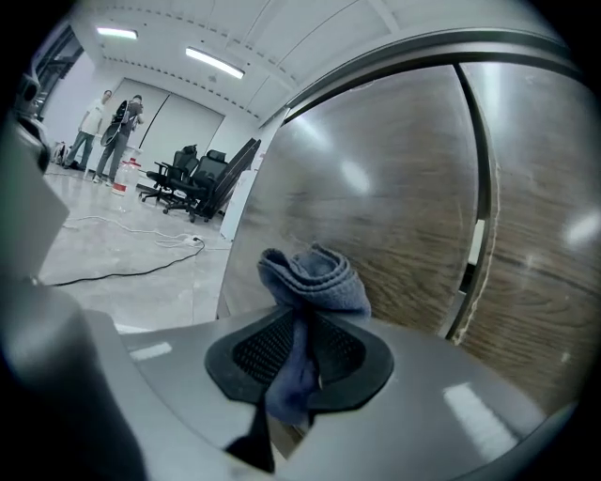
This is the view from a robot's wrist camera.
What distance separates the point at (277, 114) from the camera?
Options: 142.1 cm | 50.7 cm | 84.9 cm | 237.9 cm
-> 237.9 cm
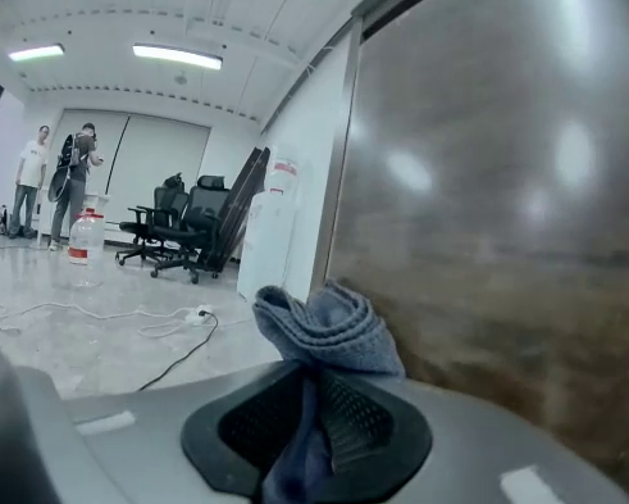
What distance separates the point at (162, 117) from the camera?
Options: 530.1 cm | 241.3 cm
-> 241.3 cm
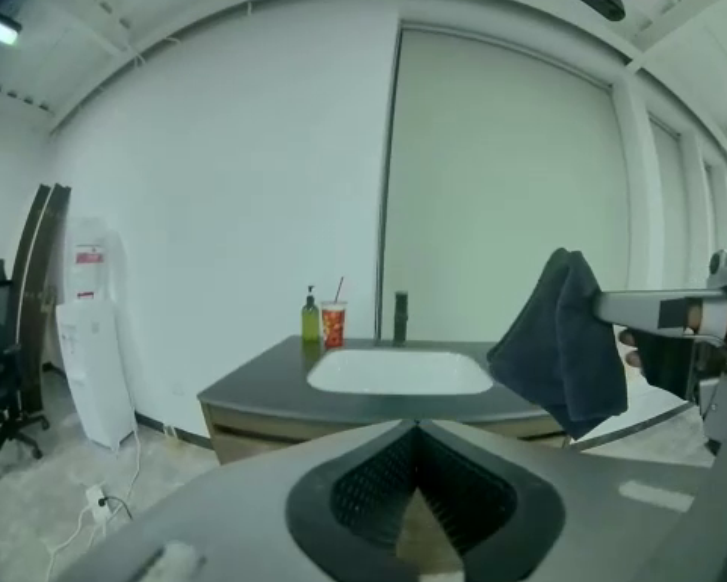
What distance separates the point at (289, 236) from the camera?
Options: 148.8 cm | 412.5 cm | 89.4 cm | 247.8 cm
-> 89.4 cm
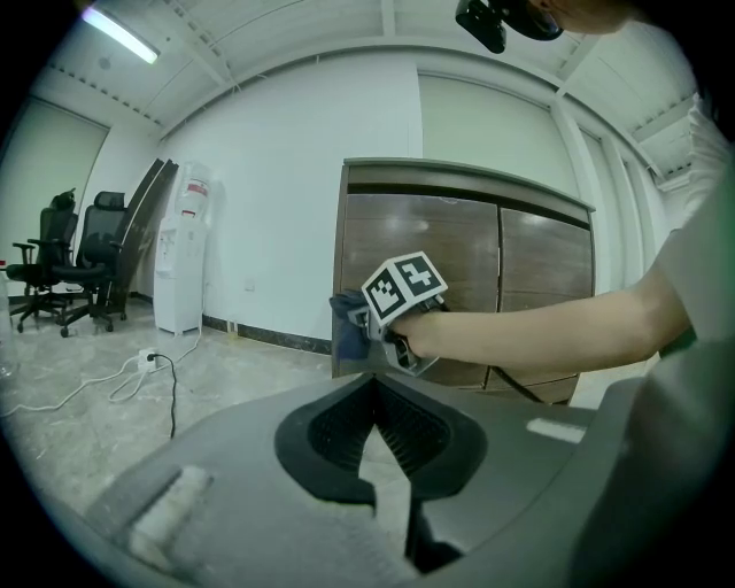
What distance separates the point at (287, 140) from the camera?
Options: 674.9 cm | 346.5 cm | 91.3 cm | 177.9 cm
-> 91.3 cm
